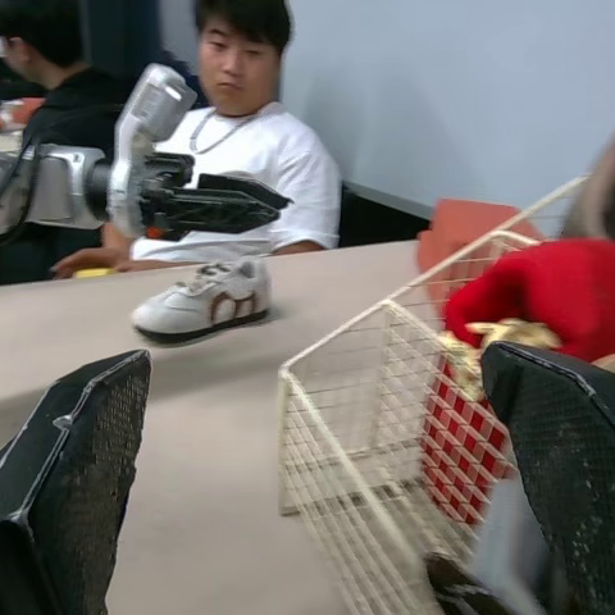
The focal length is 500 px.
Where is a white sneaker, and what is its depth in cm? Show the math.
Location: (228, 294)
Edge pixels: (134, 321), (269, 282)
Apparent size = sqrt((269 - 134)^2 + (321 - 282)^2) = 141 px
True size ≈ 14.8 cm
Depth = focal length * true size / apparent size = 500 * 14.8 / 141 = 52.5 cm
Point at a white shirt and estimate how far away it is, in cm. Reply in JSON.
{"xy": [273, 147], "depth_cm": 98.5}
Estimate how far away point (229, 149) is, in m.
1.01
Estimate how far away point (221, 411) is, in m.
0.41
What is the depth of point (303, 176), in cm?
97.0
